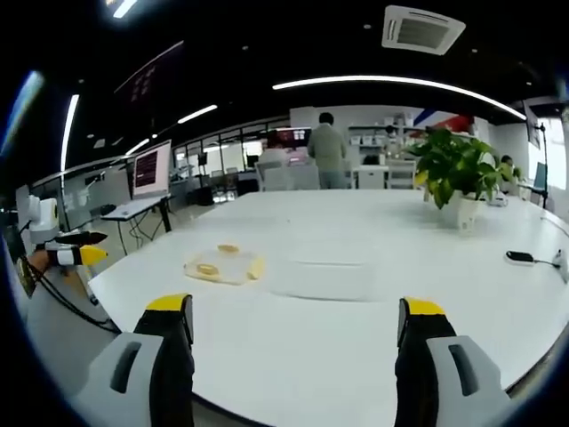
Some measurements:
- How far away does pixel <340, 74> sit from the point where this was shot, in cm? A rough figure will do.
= 315
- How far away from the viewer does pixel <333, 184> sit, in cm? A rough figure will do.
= 261
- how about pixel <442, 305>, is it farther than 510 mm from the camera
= no
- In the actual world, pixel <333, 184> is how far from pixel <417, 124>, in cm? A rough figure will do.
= 458
